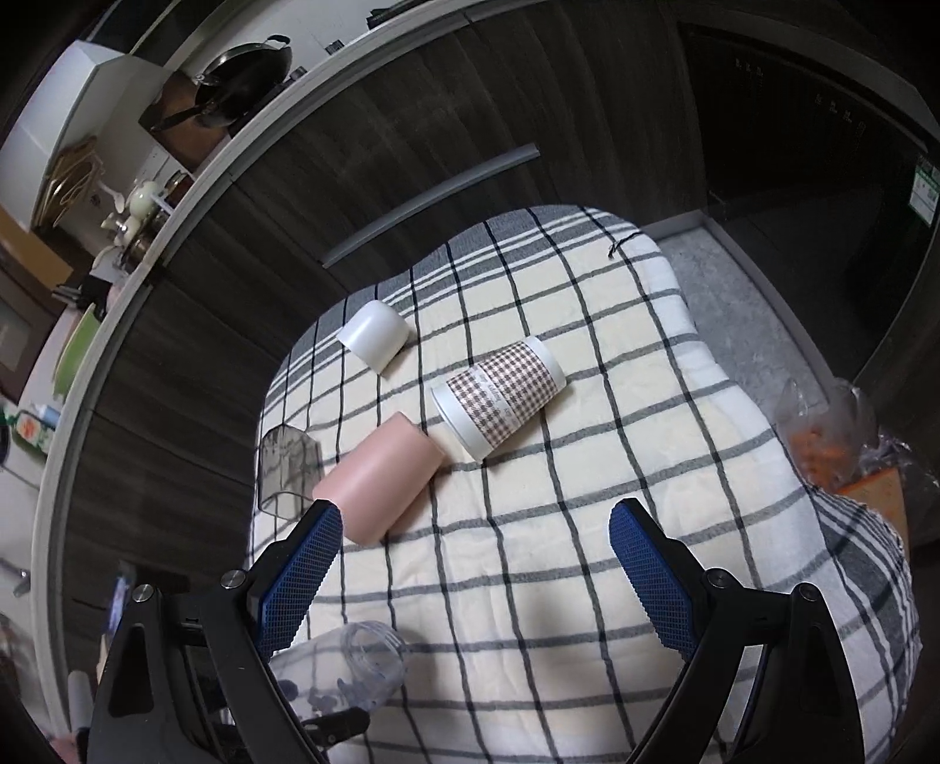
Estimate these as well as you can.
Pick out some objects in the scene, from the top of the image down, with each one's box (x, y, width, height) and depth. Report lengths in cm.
1. white cup: [337, 300, 72, 74]; 36.4 cm
2. checkered paper cup: [431, 336, 135, 125]; 25.4 cm
3. pink cup: [312, 412, 132, 134]; 26.9 cm

